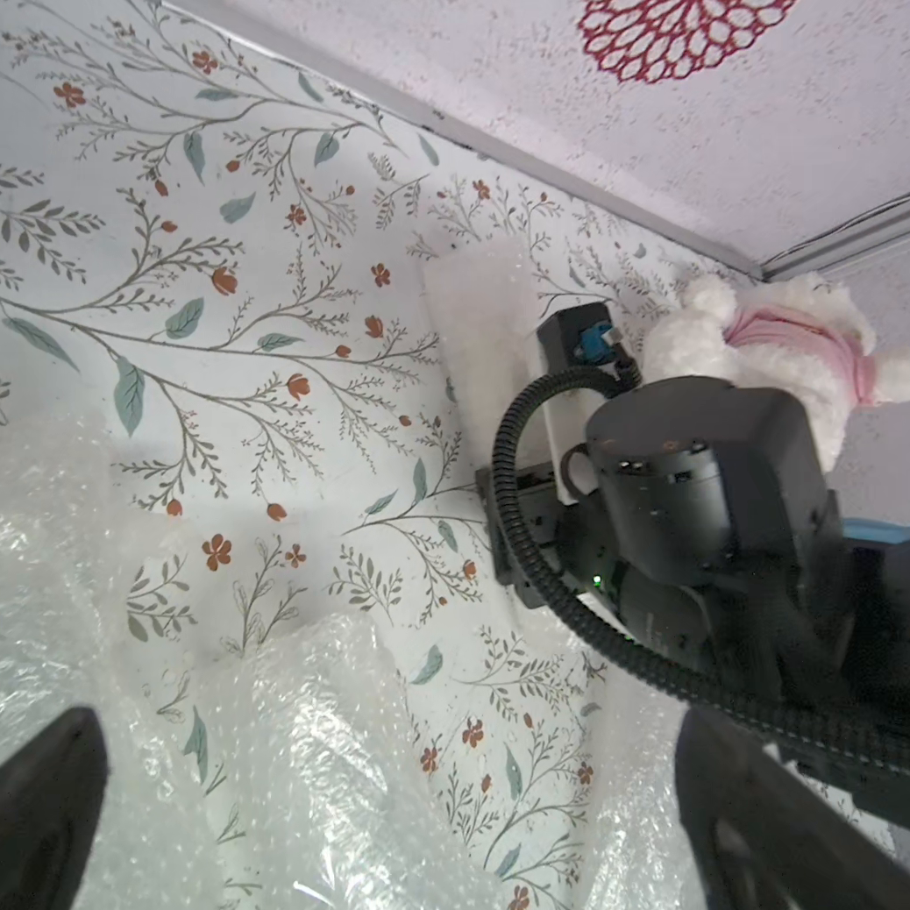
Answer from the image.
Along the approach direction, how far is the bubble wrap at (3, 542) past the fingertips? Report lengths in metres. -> 0.101 m
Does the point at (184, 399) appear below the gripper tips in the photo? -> No
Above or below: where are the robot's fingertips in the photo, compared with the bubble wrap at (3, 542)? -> Below
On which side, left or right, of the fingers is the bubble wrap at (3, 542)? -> Left
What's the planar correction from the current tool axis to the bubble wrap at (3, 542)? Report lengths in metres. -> 0.137 m to the left, 0.045 m down
